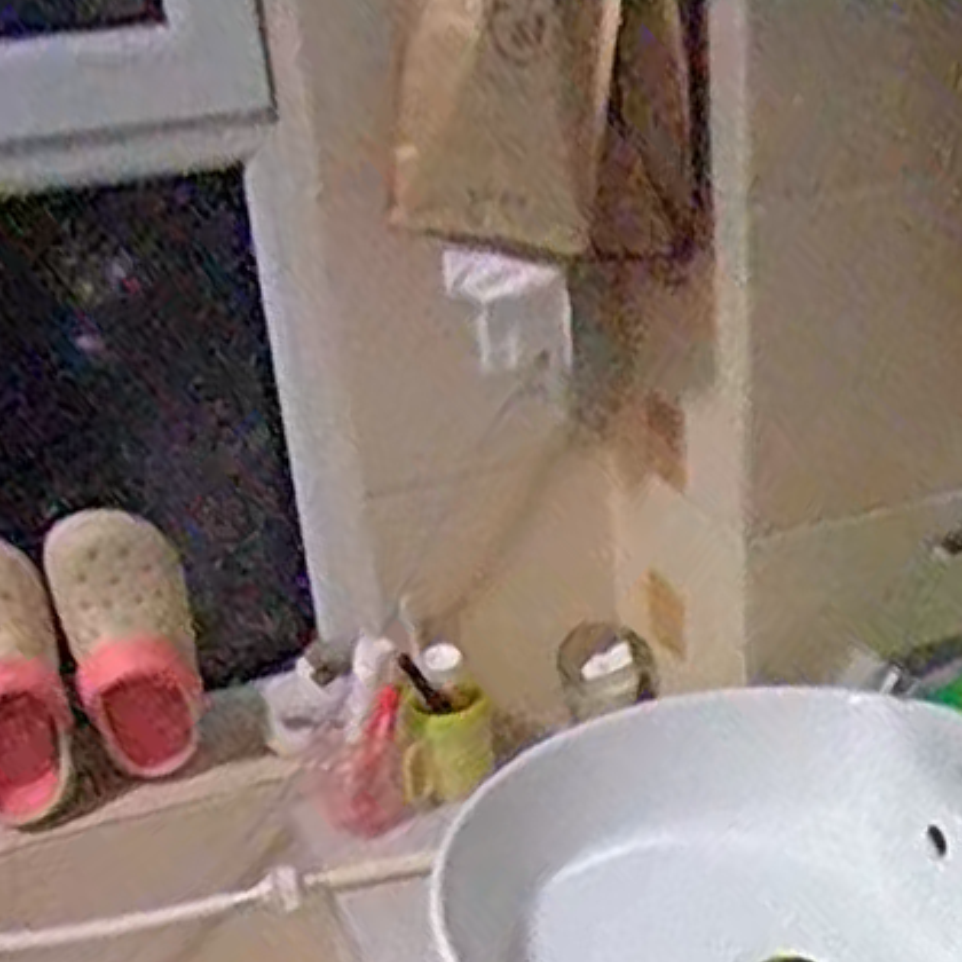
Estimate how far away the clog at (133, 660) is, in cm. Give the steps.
Opposite edges: (97, 508), (170, 777)
True size ≈ 25.1 cm
Size in pixels = √((170 - 97)² + (777 - 508)²) = 279 px
Focal length ≈ 1430 px
Distance = focal length · true size / size in pixels = 1430 · 25.1 / 279 = 128.6 cm
